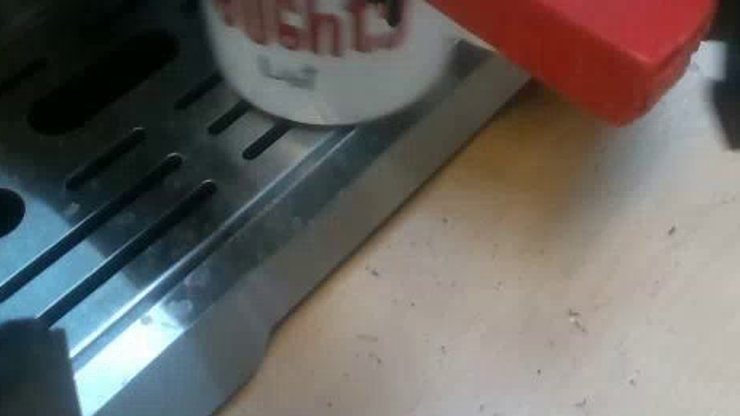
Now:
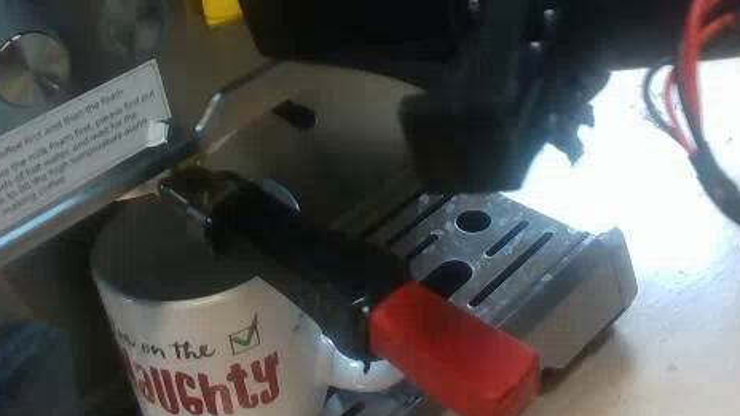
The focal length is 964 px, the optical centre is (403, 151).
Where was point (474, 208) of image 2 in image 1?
out of view
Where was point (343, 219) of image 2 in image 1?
out of view
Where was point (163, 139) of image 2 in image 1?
out of view
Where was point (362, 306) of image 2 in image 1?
out of view
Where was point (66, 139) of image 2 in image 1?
out of view
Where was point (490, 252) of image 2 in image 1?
out of view
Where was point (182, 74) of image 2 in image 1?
out of view
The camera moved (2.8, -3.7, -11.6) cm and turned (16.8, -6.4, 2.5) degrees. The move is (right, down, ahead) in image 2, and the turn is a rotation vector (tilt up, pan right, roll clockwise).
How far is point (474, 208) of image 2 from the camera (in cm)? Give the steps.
Match in image 1: out of view, so can't triangulate
Depth by eye ≈ 52.1 cm
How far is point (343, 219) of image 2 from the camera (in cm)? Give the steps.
Match in image 1: out of view, so can't triangulate
Depth by eye ≈ 51.9 cm
